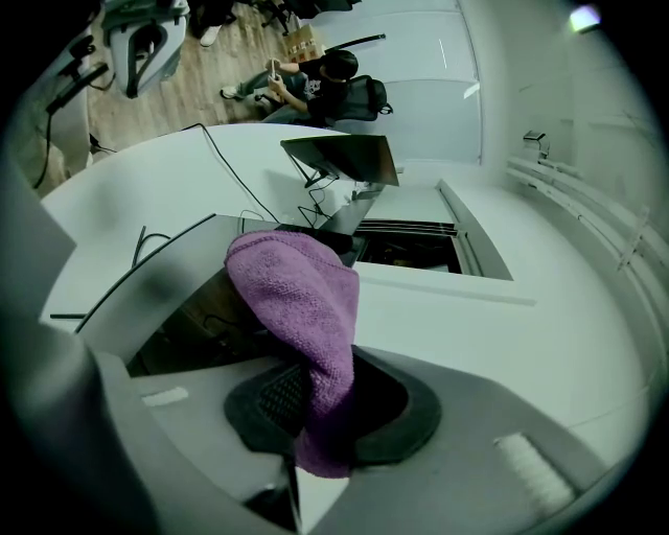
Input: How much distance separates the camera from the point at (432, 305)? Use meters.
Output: 0.515 m.
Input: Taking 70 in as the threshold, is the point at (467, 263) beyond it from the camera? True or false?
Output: False.
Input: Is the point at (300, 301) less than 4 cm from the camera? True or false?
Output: False.
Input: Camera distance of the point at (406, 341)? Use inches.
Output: 17.4 in.
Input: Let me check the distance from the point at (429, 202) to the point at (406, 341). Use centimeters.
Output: 185.1 cm.
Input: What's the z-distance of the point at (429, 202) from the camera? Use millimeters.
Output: 1675 mm.
